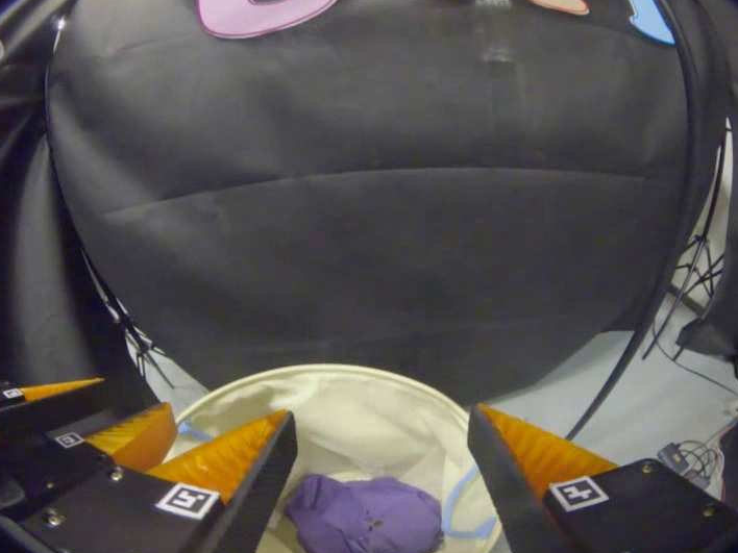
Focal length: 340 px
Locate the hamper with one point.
<344, 398>
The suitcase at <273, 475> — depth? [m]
I can't find the suitcase in this picture.
